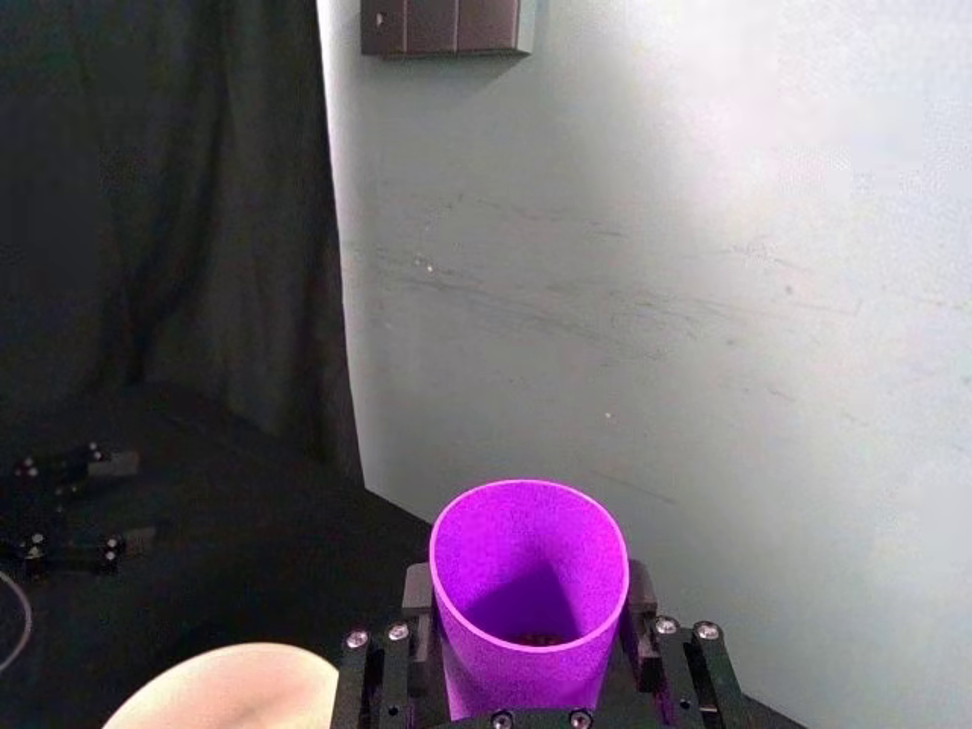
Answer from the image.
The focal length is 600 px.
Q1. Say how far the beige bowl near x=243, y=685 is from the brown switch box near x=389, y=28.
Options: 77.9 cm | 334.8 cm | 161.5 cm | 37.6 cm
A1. 77.9 cm

